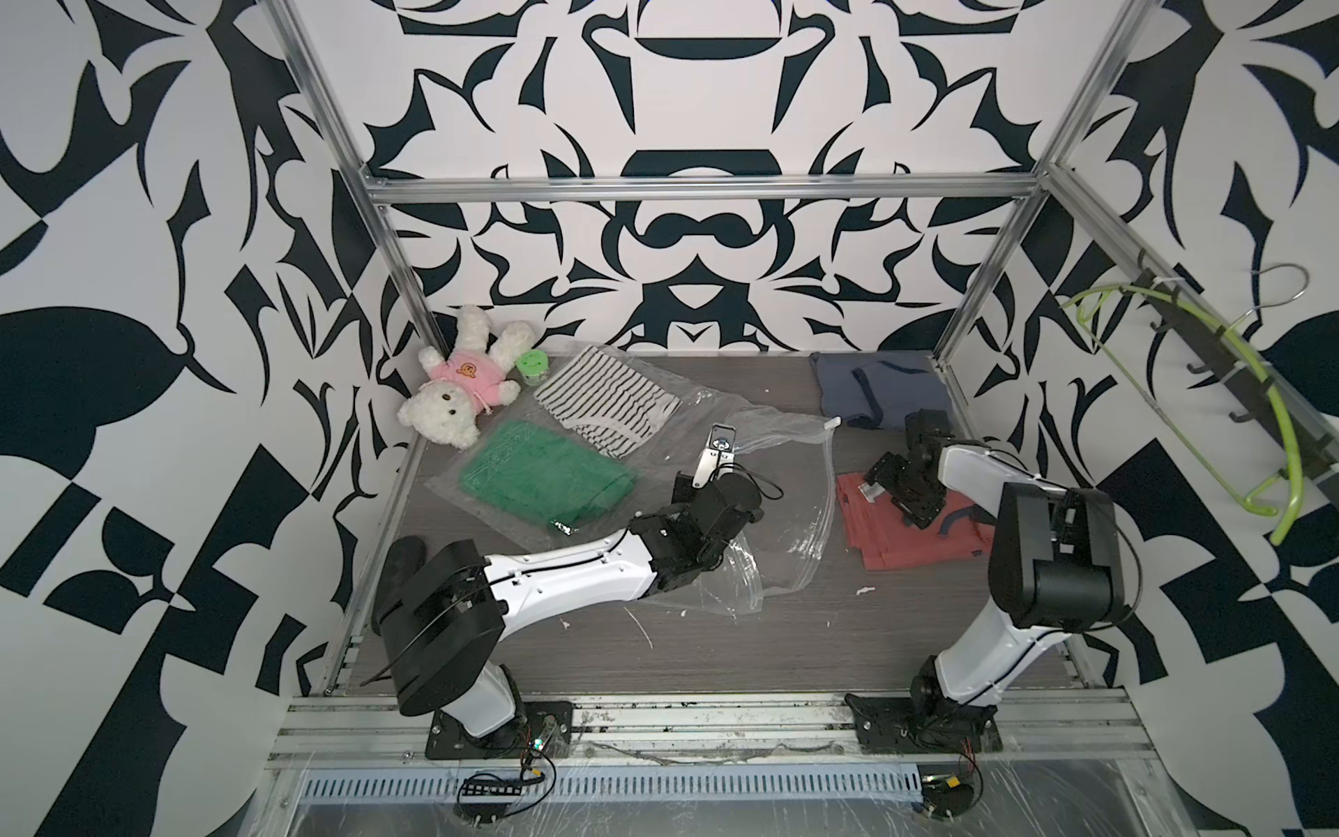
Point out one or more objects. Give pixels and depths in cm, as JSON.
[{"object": "striped white black garment", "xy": [619, 409], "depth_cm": 111.5}]
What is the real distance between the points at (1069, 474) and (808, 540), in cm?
44.6
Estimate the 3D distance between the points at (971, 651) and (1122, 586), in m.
0.18
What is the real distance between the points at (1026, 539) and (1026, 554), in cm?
1.3
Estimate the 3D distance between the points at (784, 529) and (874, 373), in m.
0.42
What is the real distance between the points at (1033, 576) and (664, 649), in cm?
53.6
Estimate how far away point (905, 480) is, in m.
0.84
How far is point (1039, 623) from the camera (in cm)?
53.1
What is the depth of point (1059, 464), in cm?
90.8
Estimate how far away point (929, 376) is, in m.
1.20
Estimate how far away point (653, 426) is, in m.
1.08
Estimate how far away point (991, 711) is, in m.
0.64
